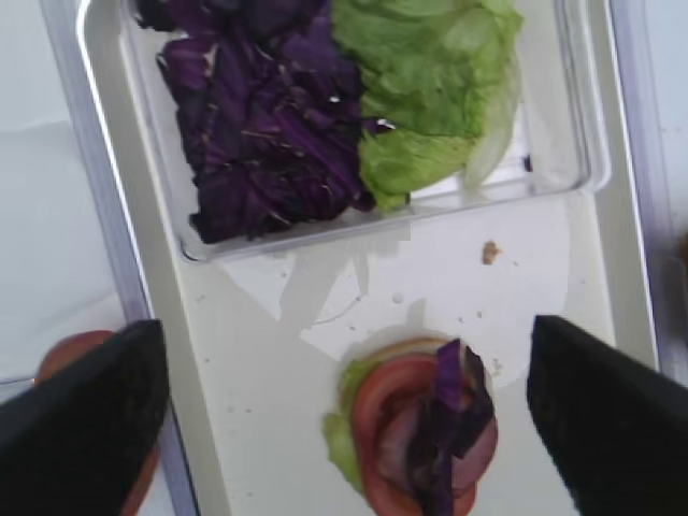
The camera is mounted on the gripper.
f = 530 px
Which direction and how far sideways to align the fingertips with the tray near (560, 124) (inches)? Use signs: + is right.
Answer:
4.1
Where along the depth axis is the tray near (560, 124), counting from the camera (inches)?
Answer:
10.0
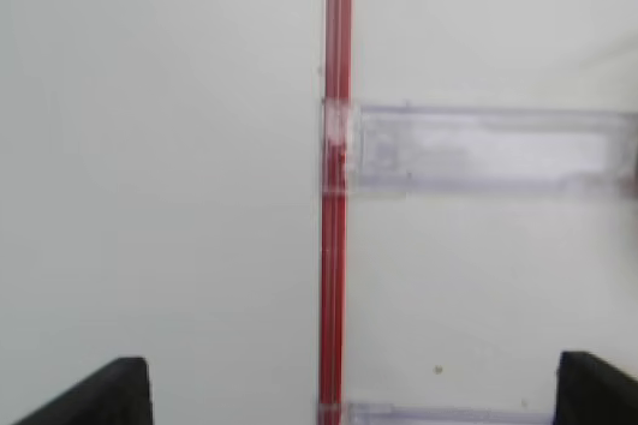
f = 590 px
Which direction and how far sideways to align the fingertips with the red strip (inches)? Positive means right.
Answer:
-0.3
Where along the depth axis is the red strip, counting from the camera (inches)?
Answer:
11.2
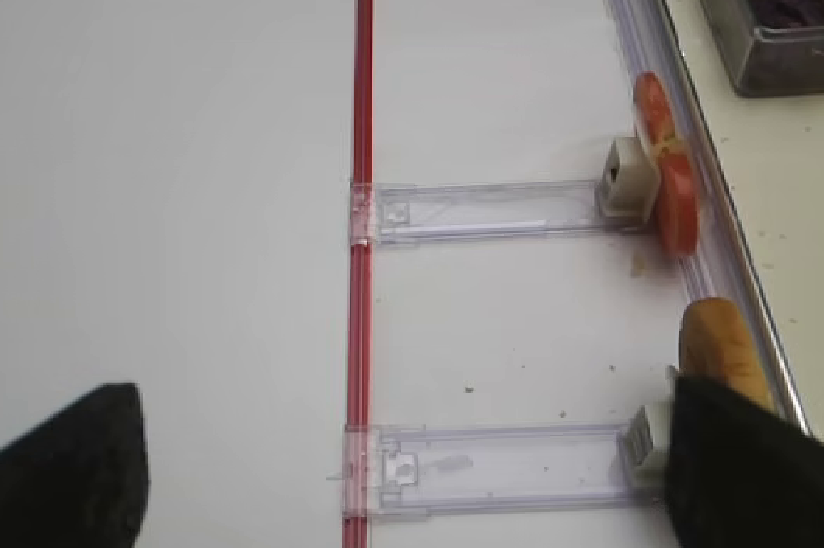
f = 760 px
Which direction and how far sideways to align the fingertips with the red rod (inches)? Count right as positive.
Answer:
-0.8
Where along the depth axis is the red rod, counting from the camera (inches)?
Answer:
14.0
